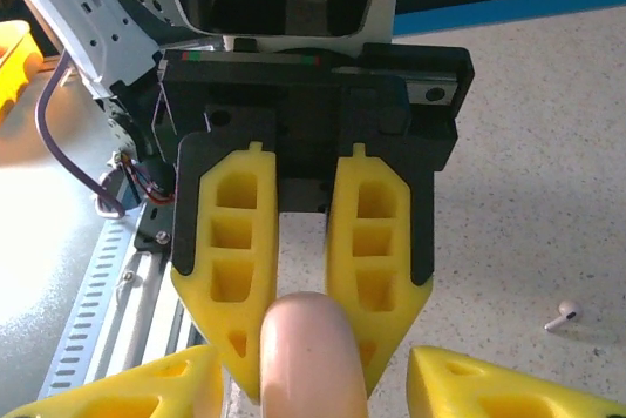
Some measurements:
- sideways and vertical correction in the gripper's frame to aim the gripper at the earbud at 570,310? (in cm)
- right by 19.7 centimetres, down by 15.6 centimetres
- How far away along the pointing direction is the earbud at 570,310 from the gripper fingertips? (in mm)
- 205 millimetres
